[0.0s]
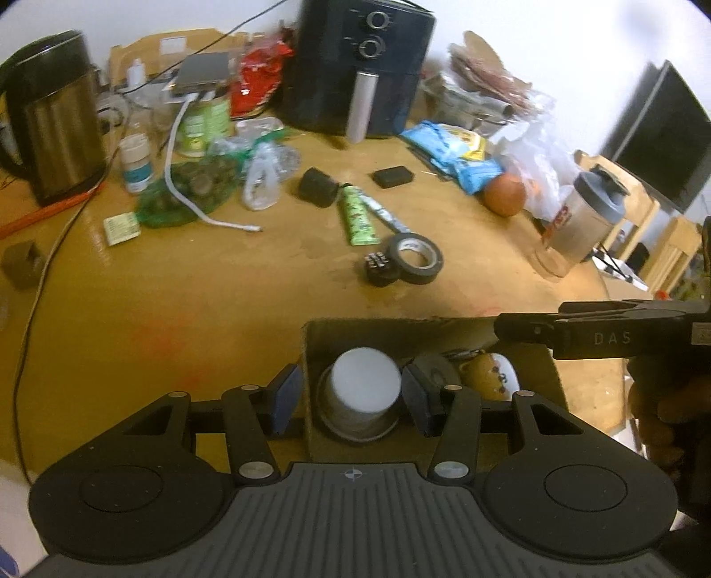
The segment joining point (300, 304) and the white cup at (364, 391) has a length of 14.2 cm.
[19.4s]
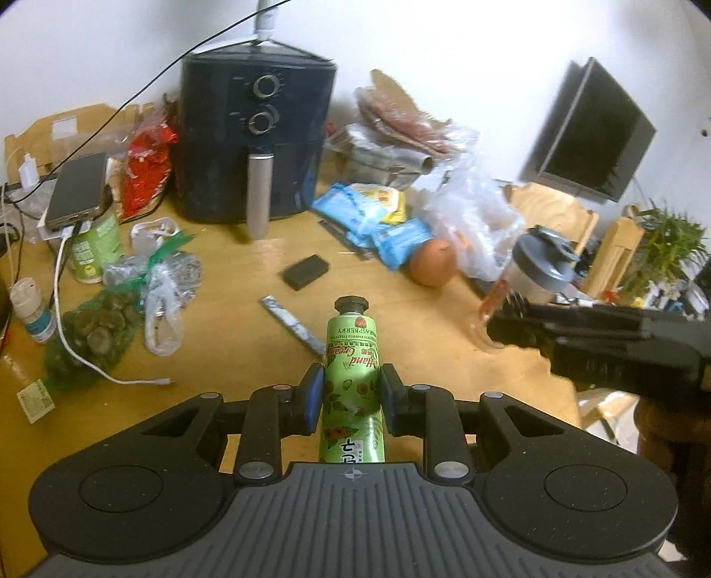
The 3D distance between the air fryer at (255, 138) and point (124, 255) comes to 25.2 cm.
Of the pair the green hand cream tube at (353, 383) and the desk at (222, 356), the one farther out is the desk.
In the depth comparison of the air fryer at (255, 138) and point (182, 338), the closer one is point (182, 338).
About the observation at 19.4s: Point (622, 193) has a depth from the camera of 136.1 cm.
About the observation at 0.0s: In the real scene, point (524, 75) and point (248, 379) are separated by 109.5 cm, point to point.
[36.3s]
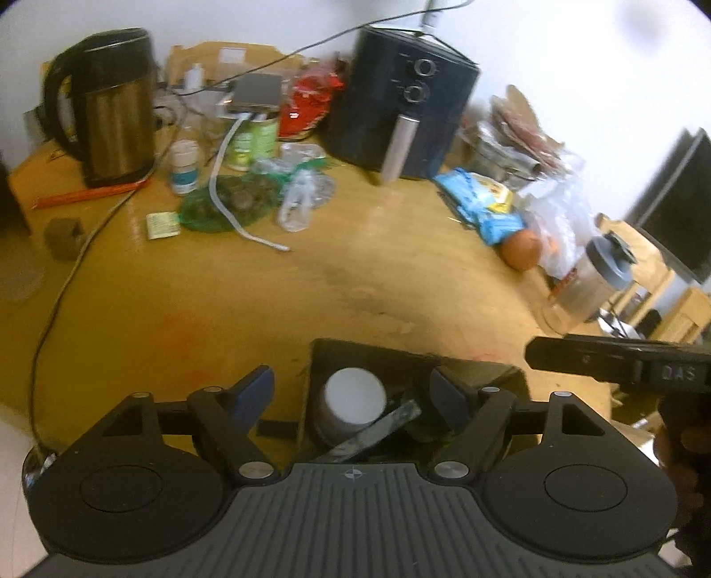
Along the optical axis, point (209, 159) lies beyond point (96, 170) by 12.5 cm.
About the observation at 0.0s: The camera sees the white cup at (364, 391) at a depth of 23.3 cm.
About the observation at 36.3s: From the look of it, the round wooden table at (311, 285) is 41.7 cm from the camera.
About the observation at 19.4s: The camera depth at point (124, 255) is 38.7 cm.
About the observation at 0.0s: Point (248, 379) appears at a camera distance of 28.6 cm.
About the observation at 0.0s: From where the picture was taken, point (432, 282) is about 40.6 cm away.
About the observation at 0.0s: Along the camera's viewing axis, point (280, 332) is 32.1 cm out.
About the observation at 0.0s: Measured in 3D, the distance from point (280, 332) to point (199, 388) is 9.8 cm.
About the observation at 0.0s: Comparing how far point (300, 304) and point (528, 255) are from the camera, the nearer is point (300, 304).
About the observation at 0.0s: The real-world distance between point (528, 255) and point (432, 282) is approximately 21.5 cm.
